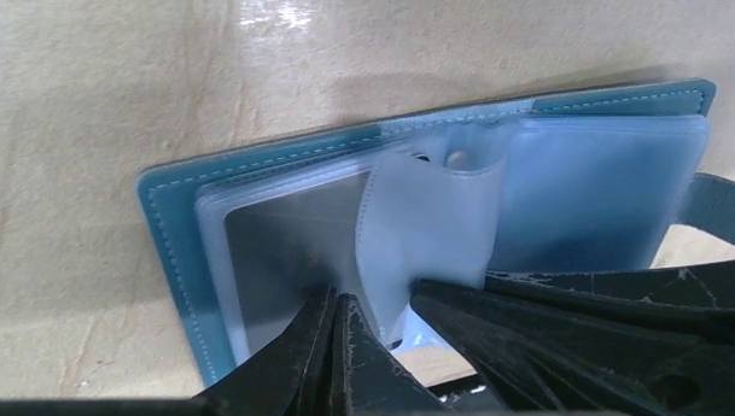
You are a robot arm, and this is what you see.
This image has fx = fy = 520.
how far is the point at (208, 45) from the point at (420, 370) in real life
16.4 cm

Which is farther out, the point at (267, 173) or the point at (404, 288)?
the point at (404, 288)

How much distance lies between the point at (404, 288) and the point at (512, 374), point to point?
3.9 cm

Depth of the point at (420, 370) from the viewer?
22.0 cm

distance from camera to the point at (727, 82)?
17.3 cm

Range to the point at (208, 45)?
10.2 cm

